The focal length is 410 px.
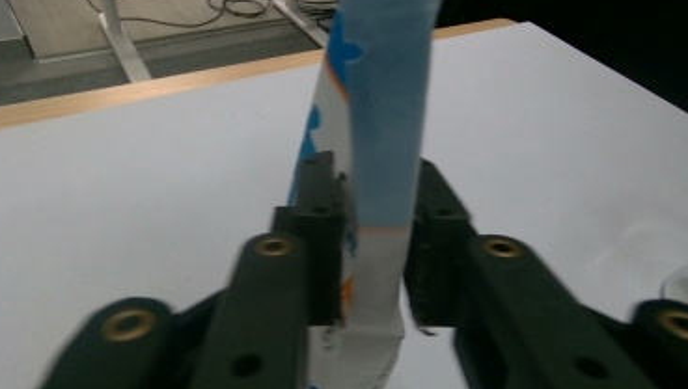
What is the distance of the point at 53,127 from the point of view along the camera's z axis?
0.857ft

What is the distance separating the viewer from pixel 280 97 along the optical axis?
0.327m

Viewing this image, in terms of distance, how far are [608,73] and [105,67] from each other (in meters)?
1.492

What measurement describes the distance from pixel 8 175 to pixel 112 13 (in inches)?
58.85

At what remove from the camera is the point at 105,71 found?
1.375 m

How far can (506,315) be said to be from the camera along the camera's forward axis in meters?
0.061

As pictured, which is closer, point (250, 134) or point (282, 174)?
point (282, 174)

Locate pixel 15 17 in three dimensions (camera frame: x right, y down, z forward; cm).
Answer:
(-108.8, -58.8, 131.9)

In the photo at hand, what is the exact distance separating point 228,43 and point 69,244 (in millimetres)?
1593

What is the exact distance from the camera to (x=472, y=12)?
144.3 cm

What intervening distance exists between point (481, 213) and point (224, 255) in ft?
0.567

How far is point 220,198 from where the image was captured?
9.71 inches

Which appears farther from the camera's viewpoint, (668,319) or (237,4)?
(237,4)

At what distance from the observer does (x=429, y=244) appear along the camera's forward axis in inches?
3.26

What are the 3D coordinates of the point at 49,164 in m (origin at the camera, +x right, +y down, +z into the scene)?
(-0.178, -0.018, 0.240)

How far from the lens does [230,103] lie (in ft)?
1.021

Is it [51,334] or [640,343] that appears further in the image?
[51,334]

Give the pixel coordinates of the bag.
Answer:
[381,93]
